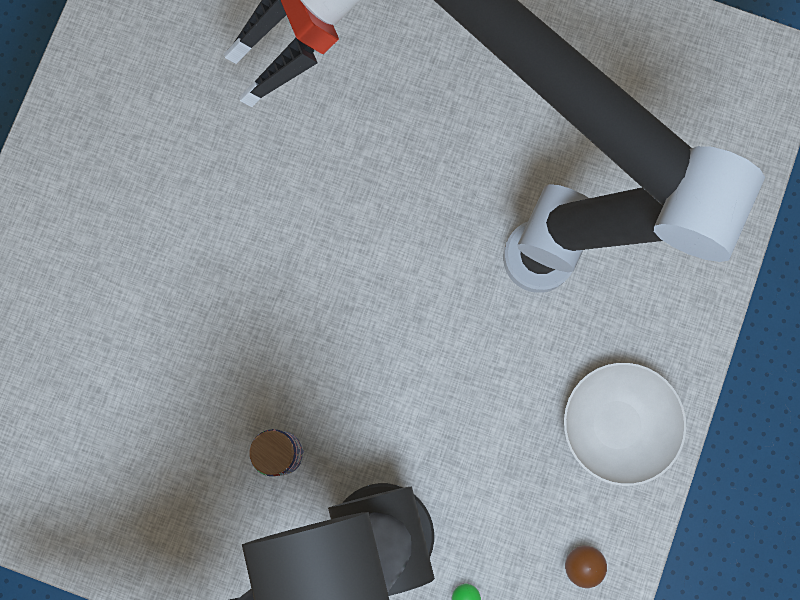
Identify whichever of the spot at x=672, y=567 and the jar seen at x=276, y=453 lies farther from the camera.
spot at x=672, y=567
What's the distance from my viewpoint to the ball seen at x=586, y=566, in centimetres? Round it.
143
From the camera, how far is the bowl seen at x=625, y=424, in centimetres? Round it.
151
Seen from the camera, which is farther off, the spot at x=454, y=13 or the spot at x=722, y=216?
spot at x=454, y=13
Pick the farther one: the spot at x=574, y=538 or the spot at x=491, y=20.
spot at x=574, y=538
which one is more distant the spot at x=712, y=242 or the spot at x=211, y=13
spot at x=211, y=13
